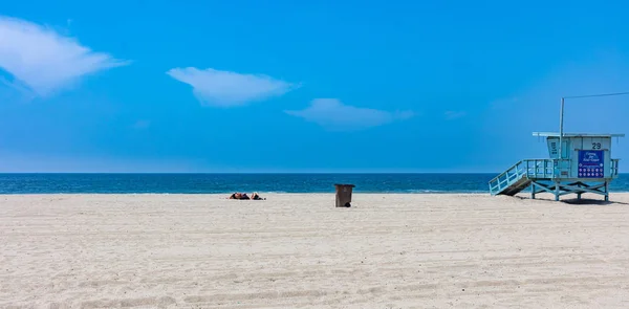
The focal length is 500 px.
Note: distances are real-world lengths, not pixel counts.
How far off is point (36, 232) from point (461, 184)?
70.2 meters

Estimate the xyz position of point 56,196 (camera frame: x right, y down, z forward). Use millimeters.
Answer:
(-13753, 2232, 26781)

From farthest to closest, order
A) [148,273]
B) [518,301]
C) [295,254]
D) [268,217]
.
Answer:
[268,217], [295,254], [148,273], [518,301]

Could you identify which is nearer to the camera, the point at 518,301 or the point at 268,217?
the point at 518,301

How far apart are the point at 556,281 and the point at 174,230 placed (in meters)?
8.44

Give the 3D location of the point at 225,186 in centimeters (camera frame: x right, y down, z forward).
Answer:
(-1177, 432, 6688)

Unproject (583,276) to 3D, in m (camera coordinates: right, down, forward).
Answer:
(3.98, 1.80, 7.45)

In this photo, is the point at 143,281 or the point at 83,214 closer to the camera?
the point at 143,281

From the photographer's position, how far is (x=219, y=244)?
33.2ft

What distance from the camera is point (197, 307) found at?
5.88 m

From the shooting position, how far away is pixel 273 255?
29.3 feet

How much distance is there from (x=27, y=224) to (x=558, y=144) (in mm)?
21004

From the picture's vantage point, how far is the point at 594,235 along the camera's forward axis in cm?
1159

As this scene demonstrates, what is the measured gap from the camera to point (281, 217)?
50.3 feet

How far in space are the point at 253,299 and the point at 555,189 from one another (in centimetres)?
2108

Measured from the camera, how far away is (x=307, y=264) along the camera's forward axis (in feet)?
26.6

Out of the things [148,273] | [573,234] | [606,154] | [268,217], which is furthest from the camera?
[606,154]

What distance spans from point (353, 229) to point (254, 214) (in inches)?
195

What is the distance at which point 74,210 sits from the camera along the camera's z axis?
17578 millimetres

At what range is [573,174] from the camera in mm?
22547

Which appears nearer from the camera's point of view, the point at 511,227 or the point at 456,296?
the point at 456,296

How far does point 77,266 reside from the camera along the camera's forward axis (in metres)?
7.86

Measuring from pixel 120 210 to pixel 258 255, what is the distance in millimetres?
10537
